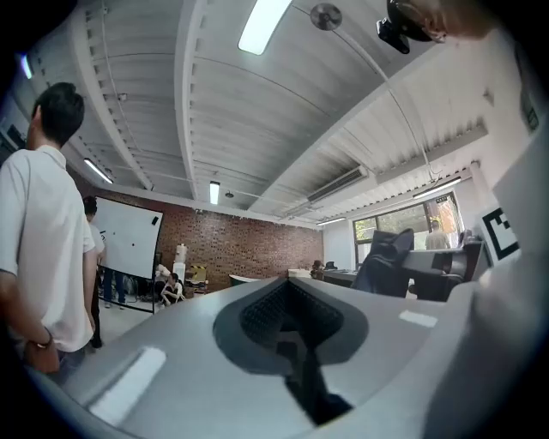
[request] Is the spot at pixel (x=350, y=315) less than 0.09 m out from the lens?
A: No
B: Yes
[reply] B
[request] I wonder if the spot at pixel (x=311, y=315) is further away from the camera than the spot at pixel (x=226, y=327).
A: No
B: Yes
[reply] B
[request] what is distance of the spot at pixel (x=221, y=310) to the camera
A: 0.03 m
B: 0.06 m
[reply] B
